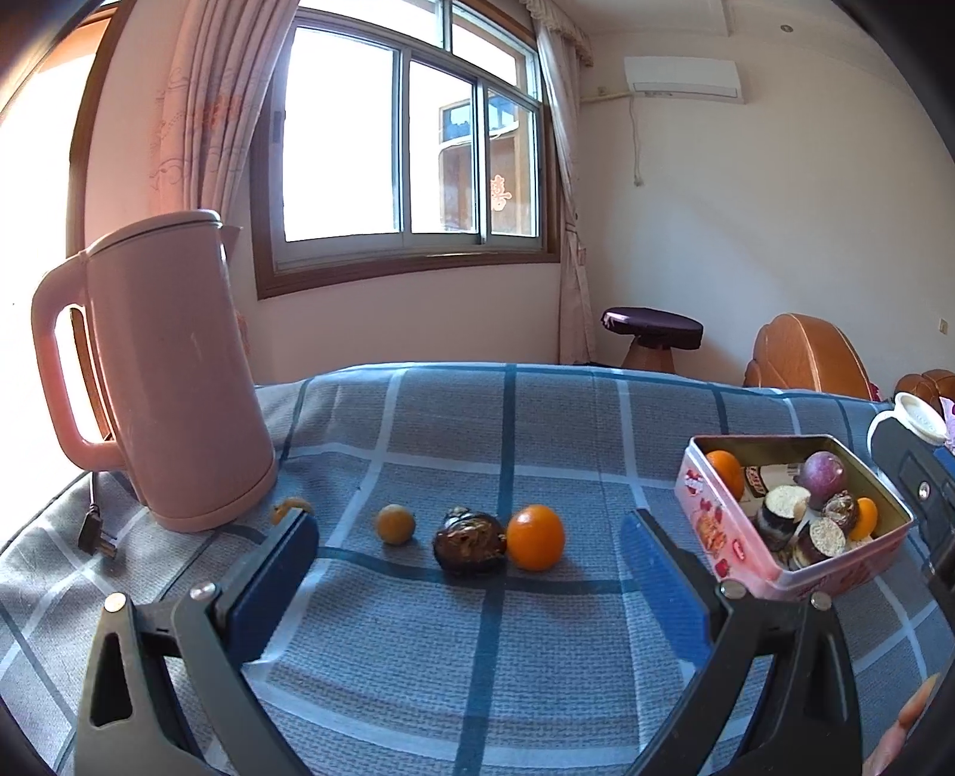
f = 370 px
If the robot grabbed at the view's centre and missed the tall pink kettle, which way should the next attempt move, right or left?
left

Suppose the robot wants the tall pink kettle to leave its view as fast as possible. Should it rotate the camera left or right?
right

